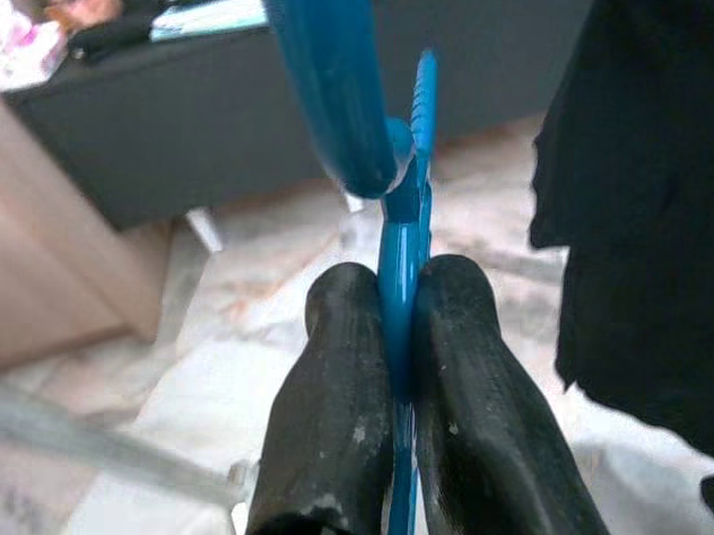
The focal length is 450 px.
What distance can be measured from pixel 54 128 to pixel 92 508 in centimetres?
68.3

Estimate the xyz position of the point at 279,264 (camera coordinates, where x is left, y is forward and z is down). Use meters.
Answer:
(0.189, 1.124, -0.006)

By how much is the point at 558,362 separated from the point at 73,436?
0.552 m

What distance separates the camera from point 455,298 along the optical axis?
0.256 feet

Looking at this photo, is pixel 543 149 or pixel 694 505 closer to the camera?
pixel 543 149

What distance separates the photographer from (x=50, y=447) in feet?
0.909

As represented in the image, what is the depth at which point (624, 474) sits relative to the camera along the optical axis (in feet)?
2.200

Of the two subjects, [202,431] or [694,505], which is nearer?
[694,505]

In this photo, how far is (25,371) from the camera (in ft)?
3.360

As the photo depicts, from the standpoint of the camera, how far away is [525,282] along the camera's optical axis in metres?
0.956

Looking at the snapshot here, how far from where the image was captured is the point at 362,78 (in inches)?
2.58

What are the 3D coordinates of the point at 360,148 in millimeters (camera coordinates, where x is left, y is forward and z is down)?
(-1, 68, -18)

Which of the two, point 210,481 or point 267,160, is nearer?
point 210,481

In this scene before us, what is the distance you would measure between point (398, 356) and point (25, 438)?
0.917ft

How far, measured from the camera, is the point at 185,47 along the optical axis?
0.788 meters

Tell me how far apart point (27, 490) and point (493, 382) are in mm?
1067

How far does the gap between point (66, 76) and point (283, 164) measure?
406 millimetres

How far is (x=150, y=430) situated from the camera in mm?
866

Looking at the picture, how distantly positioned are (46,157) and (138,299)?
329 mm

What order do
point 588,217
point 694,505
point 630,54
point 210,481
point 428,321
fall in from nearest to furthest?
point 428,321
point 630,54
point 588,217
point 210,481
point 694,505

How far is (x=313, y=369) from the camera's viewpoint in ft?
0.213

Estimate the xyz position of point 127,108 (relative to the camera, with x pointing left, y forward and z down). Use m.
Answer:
(0.420, 0.835, -0.290)

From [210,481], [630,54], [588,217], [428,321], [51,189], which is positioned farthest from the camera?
[51,189]
